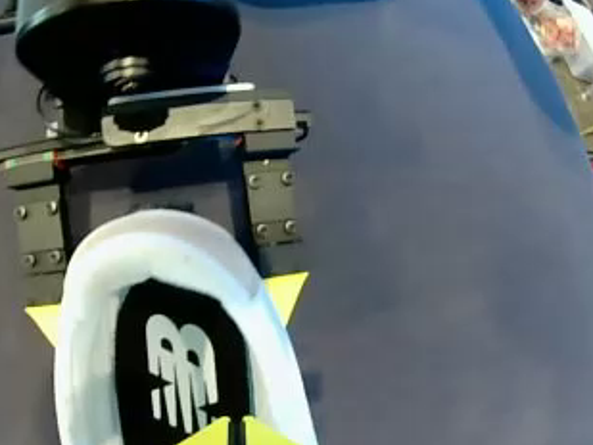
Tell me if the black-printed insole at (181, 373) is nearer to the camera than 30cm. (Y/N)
Y.
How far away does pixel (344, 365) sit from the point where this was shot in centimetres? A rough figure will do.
Approximately 21cm.
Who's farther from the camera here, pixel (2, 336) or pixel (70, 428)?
Pixel (2, 336).
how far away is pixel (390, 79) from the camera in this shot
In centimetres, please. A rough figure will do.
Approximately 28cm.
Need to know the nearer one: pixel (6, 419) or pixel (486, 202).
Pixel (6, 419).
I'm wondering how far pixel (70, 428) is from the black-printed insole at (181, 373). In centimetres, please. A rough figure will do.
Approximately 6cm.
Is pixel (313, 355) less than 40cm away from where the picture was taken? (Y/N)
Y.
